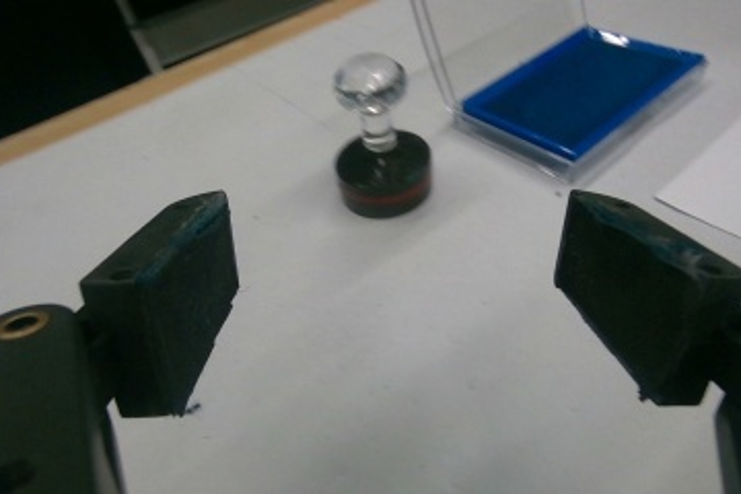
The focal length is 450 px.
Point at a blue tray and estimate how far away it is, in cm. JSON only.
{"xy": [573, 93], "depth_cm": 25.4}
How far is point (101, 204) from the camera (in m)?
0.268
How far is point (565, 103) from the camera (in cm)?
24.9
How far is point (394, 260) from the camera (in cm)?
20.9
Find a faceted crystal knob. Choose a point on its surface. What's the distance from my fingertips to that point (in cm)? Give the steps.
Where the fingertips would meet: pixel (394, 228), depth: about 10.8 cm
Faceted crystal knob: pixel (369, 81), depth: about 19.9 cm
Ahead = object depth - fingertip depth = 19.9 - 10.8 = 9.1 cm
Right of the fingertips: about -0.7 cm
Down from the fingertips: about -6.9 cm
Total distance = sqrt(ahead^2 + right^2 + down^2) = sqrt(9.1^2 + (-0.7)^2 + (-6.9)^2) = 11.4 cm
